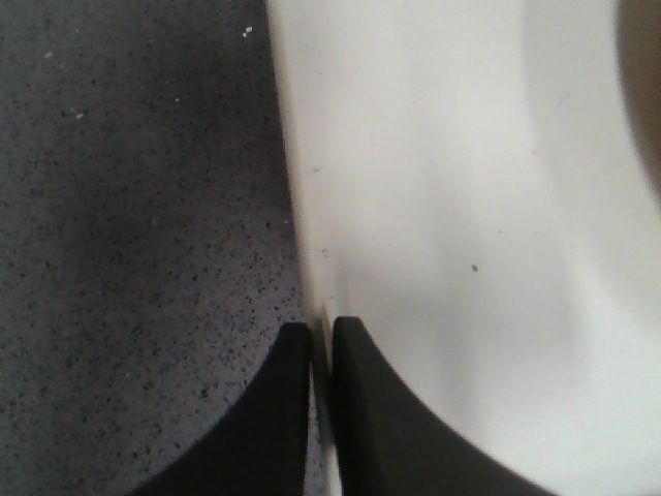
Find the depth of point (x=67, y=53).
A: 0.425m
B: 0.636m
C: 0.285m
C
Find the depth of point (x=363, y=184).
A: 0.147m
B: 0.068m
A
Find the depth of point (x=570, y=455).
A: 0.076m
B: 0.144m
B
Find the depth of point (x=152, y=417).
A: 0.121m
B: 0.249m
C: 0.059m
B
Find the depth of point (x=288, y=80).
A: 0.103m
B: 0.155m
B
